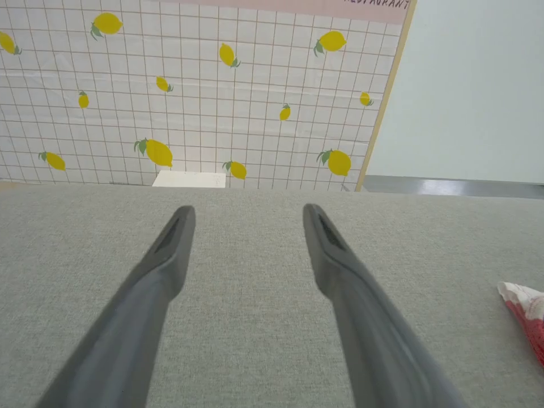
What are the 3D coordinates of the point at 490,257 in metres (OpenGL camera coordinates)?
(0.234, -0.057, -0.321)

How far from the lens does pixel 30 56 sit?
63.0cm

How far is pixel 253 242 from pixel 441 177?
1199mm

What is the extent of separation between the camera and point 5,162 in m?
0.768

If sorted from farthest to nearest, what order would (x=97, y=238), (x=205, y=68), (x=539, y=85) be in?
(x=539, y=85)
(x=205, y=68)
(x=97, y=238)

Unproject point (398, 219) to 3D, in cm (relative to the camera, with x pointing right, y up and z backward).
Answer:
(15.9, -1.8, -37.2)

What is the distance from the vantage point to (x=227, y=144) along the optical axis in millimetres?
842

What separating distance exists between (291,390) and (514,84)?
135.1 cm

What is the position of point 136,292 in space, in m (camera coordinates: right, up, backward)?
(-0.034, -0.022, -0.067)

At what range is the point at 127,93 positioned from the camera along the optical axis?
720 millimetres

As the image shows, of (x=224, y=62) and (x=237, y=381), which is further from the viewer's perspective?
(x=224, y=62)

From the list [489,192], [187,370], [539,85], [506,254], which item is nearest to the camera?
[187,370]

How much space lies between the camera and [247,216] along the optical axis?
0.332m

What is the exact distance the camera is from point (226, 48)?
2.302ft

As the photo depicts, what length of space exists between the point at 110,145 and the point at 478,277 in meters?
0.894

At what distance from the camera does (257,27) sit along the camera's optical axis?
0.689 meters

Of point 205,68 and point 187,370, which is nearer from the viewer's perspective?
point 187,370

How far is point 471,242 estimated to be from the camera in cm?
34.3

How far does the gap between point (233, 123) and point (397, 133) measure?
0.655 m

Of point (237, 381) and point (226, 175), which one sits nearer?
point (237, 381)

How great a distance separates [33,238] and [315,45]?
2.474 feet

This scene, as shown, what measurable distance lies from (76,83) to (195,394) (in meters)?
0.842

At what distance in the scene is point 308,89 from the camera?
2.596 ft
